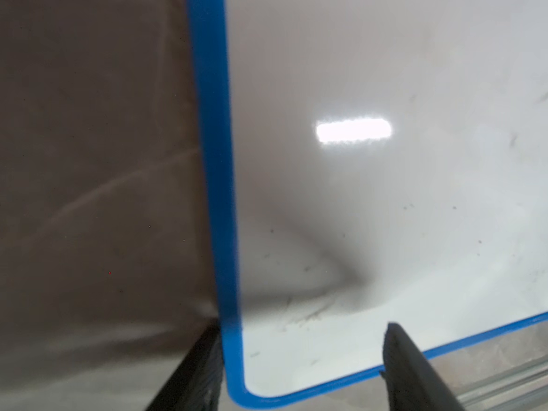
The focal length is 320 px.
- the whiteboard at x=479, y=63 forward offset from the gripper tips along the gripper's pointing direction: 0.2 inches
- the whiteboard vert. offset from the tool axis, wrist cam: up by 3.0 inches
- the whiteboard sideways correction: right by 1.4 inches
